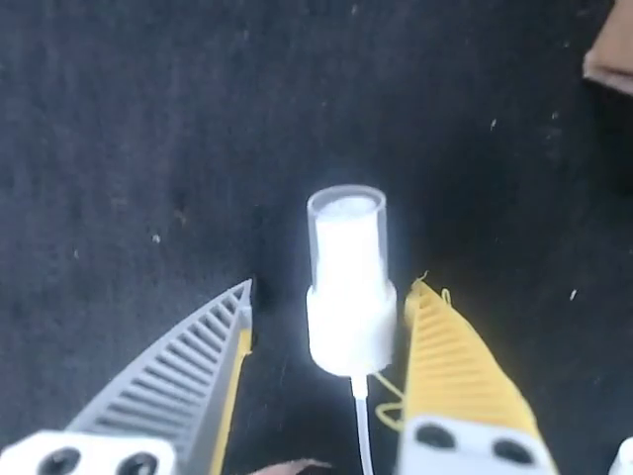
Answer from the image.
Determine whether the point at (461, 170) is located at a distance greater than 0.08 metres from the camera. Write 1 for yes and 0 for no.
1
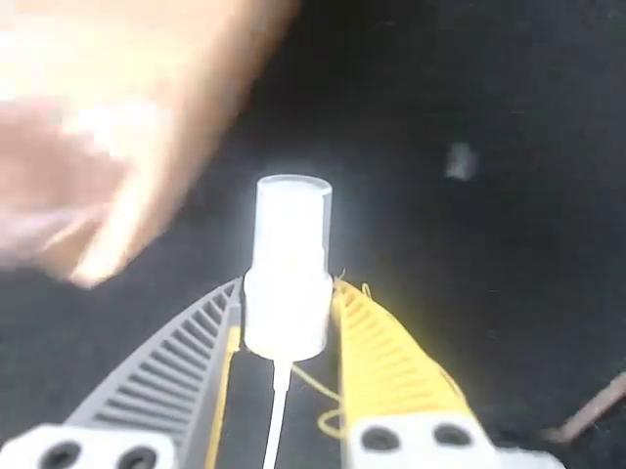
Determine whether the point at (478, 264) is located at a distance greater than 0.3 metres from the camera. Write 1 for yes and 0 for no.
0
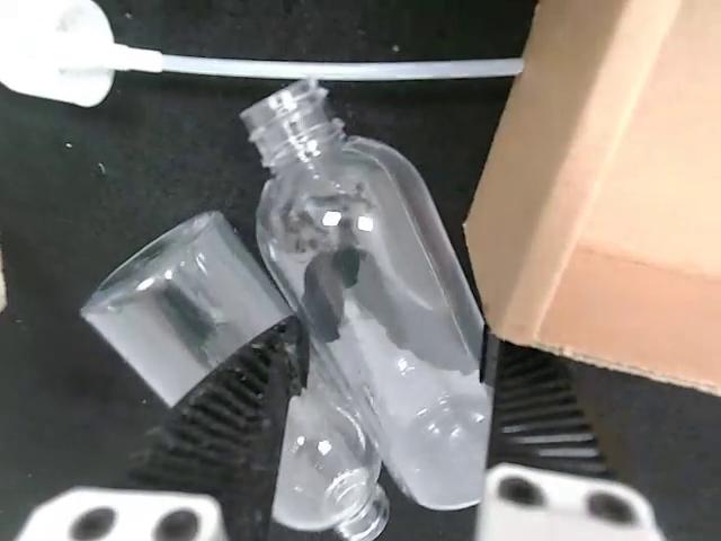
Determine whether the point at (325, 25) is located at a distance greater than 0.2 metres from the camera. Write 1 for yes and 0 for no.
0
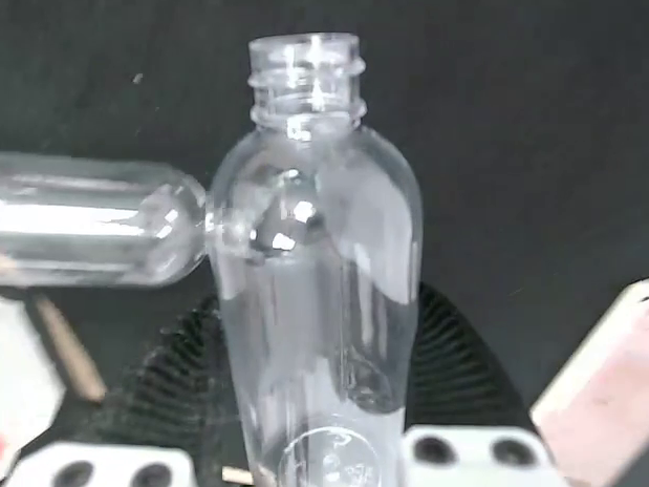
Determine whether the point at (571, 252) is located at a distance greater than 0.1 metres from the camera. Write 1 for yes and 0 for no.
1
